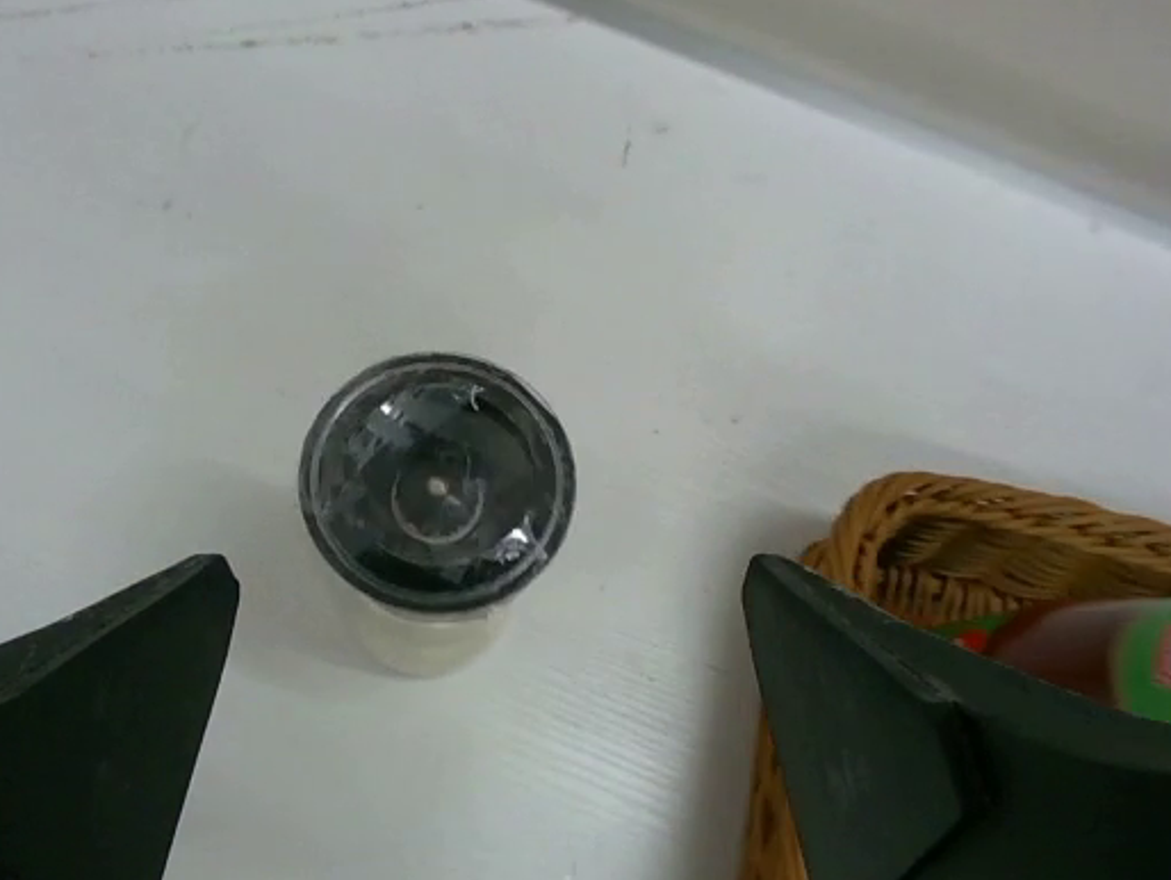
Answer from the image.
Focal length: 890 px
**What would you say the width of the dark round cap is? No need to be exact. Write numbers in words.**
six centimetres

**Camera-to-dark round cap range? No need to be exact. Write numbers in words.**
twenty centimetres

